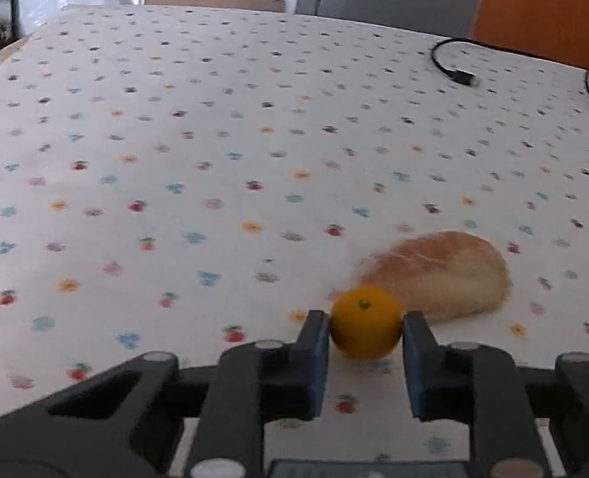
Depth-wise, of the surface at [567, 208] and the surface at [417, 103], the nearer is the surface at [567, 208].
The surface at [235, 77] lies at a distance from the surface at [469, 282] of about 221 mm.
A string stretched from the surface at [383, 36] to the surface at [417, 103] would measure 147 mm.
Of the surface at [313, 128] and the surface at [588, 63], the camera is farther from the surface at [588, 63].
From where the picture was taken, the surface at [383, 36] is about 450 mm away.
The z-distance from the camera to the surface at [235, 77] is 335 mm.
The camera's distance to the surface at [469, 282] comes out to 189 mm.
